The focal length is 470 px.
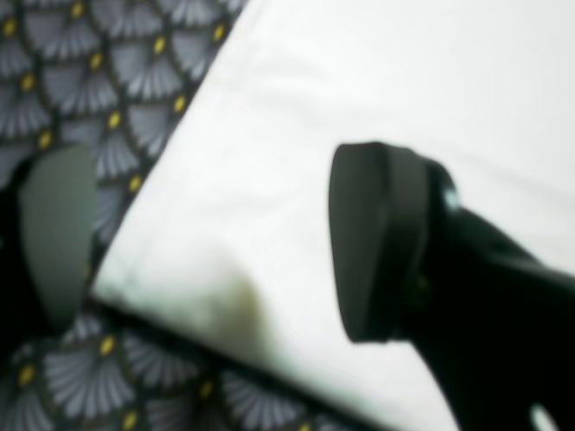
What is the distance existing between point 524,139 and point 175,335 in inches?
7.14

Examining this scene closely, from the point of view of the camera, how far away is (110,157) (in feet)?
0.577

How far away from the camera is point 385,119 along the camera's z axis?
21.5 centimetres

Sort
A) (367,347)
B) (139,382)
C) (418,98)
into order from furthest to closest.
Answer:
(418,98), (367,347), (139,382)

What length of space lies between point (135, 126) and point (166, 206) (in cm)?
3.6

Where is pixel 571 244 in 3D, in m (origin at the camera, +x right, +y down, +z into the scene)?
(0.124, 0.013, 0.227)

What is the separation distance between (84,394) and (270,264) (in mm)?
82

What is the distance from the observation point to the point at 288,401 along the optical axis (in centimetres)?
17.7

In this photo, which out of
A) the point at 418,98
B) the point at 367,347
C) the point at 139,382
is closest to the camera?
the point at 139,382

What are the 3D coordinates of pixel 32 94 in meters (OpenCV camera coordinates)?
(-0.101, -0.048, 0.172)

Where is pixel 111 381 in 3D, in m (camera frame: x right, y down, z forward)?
(-0.062, 0.059, 0.160)

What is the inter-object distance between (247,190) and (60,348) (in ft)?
0.301

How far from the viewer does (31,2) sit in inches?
7.10

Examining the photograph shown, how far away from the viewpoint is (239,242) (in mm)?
183

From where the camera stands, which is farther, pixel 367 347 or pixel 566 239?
pixel 566 239

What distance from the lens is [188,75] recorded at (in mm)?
193

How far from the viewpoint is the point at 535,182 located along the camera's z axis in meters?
0.230

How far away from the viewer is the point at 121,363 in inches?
6.38

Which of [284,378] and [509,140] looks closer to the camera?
[284,378]

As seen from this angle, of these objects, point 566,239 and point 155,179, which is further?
point 566,239

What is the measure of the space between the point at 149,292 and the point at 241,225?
44 millimetres

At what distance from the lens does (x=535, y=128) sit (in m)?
0.237

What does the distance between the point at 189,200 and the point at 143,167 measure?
2.3cm
